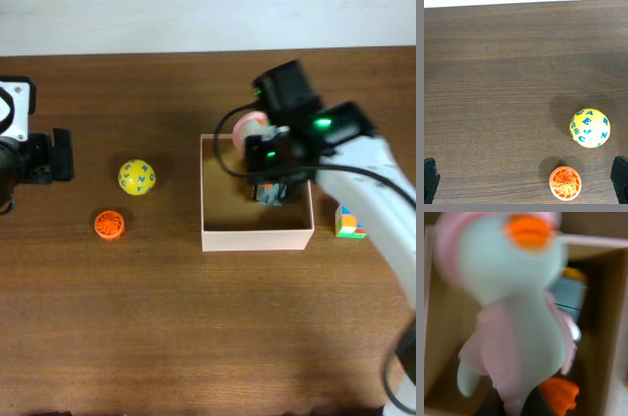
Which is further into the scene, the toy duck seen at <511, 309> or the surface at <431, 234>? -> surface at <431, 234>
Tell me the distance between the surface at <455, 327> and the toy duck seen at <511, 309>. Answer in cm. Roughly is fine. Number only. -> 20
Compare the depth of the surface at <455, 327> and the surface at <512, 327>; which is closer to the camera? -> surface at <512, 327>
